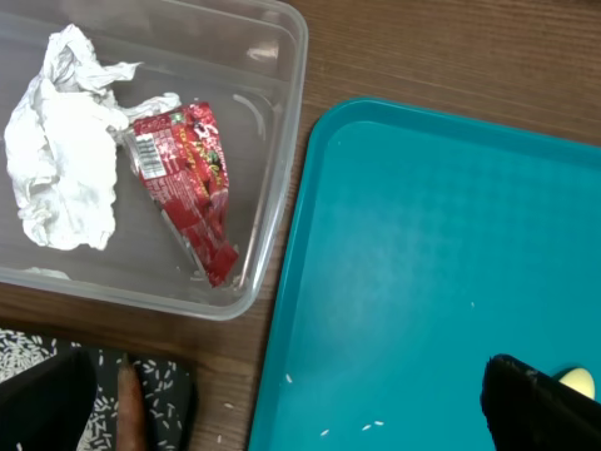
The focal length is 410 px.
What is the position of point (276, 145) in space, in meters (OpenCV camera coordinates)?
(-0.020, -0.063, 0.324)

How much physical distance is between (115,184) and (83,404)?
0.243 metres

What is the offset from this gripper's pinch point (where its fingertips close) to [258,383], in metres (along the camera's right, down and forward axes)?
(-0.028, 0.085, 0.210)

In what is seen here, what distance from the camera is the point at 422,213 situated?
1.095 ft

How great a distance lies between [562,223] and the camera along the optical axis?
1.130ft

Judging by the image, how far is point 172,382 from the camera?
0.969 ft

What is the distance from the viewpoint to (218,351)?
1.004 ft

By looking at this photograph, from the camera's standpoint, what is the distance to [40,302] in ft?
0.979

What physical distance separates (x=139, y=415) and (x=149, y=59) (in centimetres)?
26.6

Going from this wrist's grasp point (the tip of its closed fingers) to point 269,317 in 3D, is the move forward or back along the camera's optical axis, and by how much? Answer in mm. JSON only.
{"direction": "forward", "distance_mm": 218}

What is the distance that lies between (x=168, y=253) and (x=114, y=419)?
125 millimetres

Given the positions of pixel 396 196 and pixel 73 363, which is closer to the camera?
pixel 73 363

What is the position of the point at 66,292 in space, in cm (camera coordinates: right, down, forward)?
(-11.8, 3.4, 20.2)

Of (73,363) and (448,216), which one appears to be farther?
(448,216)

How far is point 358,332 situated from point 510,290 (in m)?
0.130

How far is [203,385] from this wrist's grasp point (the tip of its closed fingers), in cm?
23.4

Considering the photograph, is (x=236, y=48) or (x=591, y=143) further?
(x=591, y=143)

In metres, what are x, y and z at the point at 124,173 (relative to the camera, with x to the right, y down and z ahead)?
(-0.133, -0.039, 0.304)

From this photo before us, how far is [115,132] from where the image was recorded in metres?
0.290

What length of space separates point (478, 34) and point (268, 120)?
20.7cm

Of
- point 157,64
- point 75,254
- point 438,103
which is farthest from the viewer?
point 438,103

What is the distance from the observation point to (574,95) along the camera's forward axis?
0.365 m

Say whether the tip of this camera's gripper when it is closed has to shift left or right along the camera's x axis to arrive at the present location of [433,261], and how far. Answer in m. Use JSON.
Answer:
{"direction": "right", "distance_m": 0.110}

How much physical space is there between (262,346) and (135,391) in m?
0.094

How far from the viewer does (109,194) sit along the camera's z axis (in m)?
0.289

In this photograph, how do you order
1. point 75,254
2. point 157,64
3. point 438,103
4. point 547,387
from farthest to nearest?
point 438,103 > point 157,64 > point 75,254 > point 547,387

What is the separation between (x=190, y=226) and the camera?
28.8 cm
